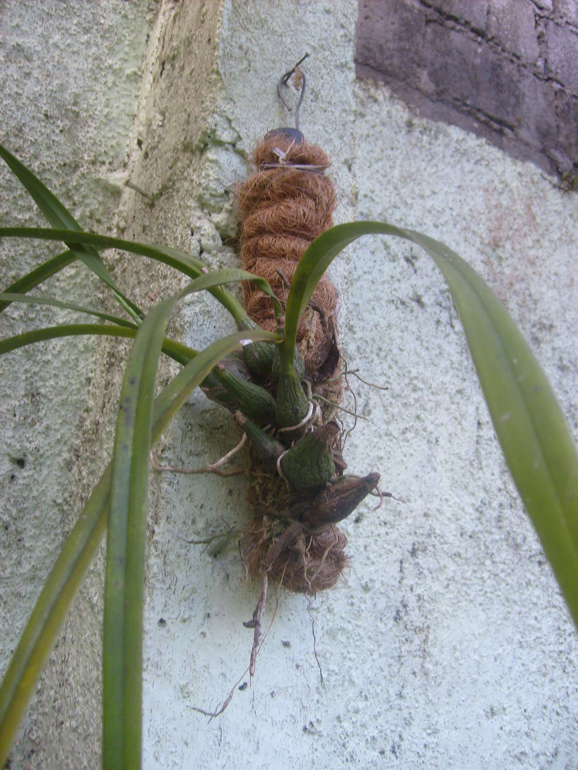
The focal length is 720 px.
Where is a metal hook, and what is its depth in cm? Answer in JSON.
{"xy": [302, 93], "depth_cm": 55.5}
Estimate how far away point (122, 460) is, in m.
0.29
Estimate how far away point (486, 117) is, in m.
0.74
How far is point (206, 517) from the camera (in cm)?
47.0
